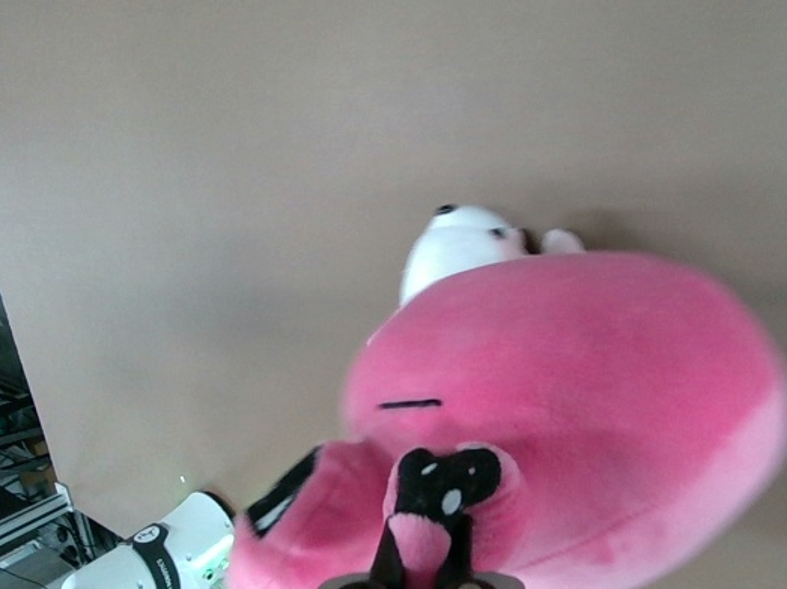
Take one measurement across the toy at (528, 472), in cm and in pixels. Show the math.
Actual size ≈ 12.6 cm
Endpoints: (355, 359), (674, 567)
Size in pixels = √((674 - 355)² + (567 - 359)²) = 381 px
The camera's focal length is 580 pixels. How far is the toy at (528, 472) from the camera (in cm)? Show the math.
Depth = focal length · actual size / size in pixels = 580 · 12.6 / 381 = 19.2 cm
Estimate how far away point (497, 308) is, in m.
0.202
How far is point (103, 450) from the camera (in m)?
1.226
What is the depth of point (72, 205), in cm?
98.5
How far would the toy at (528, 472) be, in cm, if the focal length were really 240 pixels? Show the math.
Depth = focal length · actual size / size in pixels = 240 · 12.6 / 381 = 7.9 cm
